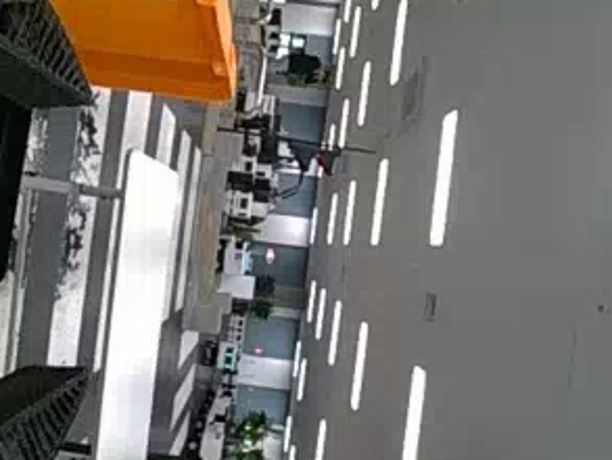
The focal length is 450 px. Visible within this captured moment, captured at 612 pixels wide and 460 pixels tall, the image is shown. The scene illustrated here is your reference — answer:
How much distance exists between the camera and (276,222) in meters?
13.631

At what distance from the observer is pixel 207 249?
291.26 inches

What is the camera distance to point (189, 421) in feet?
28.396

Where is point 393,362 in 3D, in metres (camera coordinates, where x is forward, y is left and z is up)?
(5.277, -0.986, -1.519)

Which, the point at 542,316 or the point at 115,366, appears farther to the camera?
the point at 542,316

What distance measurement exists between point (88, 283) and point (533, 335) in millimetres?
2732

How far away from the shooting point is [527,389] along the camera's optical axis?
9.021 ft

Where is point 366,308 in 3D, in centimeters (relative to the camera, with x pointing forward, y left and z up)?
(689.9, -88.6, -117.6)

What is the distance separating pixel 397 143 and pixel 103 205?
456.8 cm

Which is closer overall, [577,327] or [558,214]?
[577,327]

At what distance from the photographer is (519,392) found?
2.822m

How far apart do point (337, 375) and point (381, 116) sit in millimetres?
4558

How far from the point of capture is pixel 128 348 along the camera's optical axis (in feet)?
4.184

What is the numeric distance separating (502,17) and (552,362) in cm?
276.3

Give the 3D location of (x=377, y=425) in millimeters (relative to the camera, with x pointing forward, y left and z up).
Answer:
(5506, -839, -2351)

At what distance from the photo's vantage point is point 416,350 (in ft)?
15.099

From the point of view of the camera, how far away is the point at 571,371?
2.402 meters

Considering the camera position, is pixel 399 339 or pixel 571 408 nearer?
pixel 571 408

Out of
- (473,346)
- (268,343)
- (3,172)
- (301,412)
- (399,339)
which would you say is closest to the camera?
(3,172)

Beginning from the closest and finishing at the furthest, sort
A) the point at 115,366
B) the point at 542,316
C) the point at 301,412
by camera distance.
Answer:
the point at 115,366, the point at 542,316, the point at 301,412

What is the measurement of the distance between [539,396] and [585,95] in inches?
66.23

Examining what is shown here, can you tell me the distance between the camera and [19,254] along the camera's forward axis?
66.45 inches

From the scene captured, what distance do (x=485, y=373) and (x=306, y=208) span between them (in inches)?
421.95
